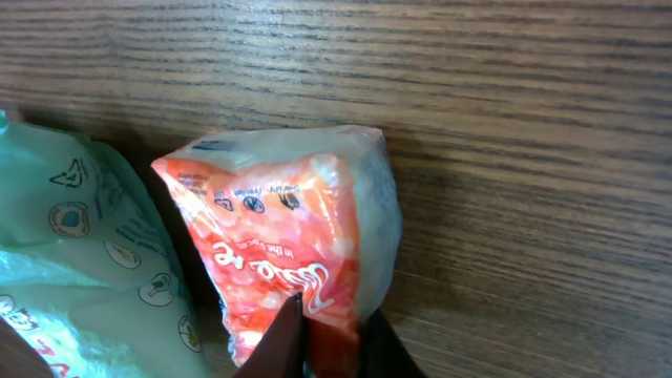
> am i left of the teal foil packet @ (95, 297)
no
